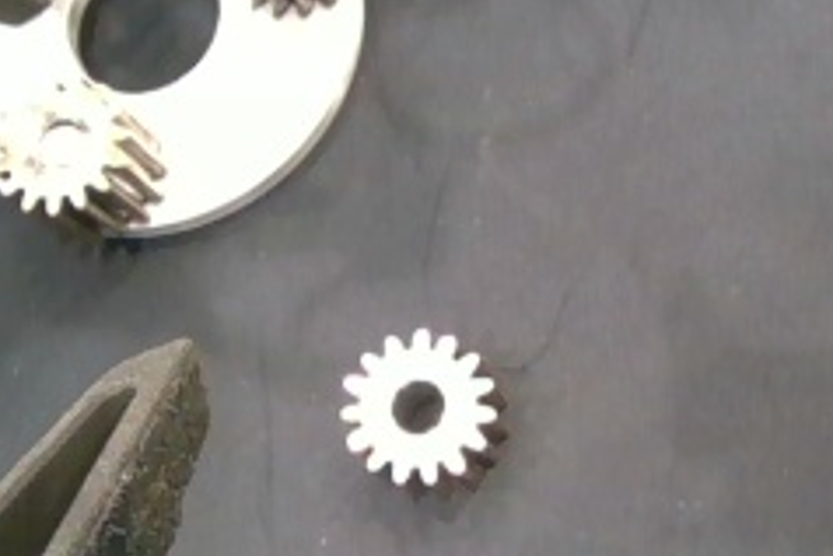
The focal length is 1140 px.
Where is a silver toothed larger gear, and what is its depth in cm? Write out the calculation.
Pixel: (425, 407)
Edge pixels: (416, 488), (430, 335)
Size in the image = sqrt((430 - 416)^2 + (488 - 335)^2) = 154 px
Actual size: about 4.1 cm
Distance from the camera = focal length * actual size / size in the image = 1140 * 4.1 / 154 = 30.4 cm
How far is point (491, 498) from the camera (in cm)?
32.2
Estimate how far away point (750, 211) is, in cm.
32.7
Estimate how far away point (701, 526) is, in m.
0.314
